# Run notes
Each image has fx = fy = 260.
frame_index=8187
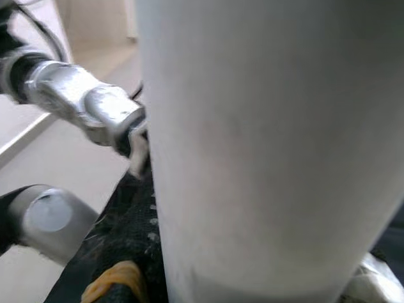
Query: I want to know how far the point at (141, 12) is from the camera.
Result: 4.5 centimeters.
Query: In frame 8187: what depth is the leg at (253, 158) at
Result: 4.3 centimeters.
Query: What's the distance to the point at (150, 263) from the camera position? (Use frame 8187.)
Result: 6.4 centimeters.
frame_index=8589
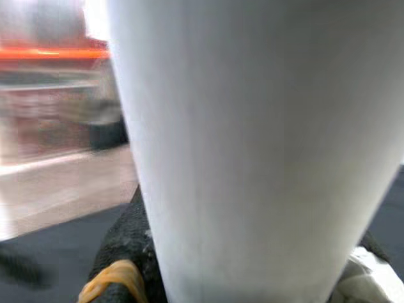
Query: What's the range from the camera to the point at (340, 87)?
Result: 3.8 centimeters.
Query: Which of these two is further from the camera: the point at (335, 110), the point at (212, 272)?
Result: The point at (212, 272).
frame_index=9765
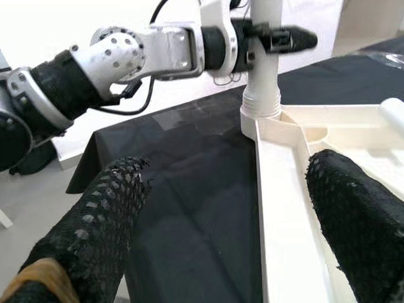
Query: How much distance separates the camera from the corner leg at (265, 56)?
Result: 31.7 centimeters.
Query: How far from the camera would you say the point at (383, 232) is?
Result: 6.0 centimeters.
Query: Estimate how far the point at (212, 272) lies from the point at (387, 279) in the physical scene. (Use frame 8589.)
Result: 4.1 centimeters.
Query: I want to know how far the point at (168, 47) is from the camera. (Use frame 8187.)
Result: 4.4 centimeters.
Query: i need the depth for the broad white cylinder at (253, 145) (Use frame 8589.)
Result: 4.4 centimeters.
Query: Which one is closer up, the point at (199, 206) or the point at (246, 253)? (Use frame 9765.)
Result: The point at (246, 253).
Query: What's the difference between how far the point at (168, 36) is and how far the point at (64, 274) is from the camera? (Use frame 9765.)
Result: 19.8 centimeters.
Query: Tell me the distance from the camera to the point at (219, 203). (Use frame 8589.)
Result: 5.2 centimeters.
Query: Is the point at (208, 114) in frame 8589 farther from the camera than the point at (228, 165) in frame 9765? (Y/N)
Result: N.
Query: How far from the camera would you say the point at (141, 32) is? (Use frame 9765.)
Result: 24.2 centimeters.
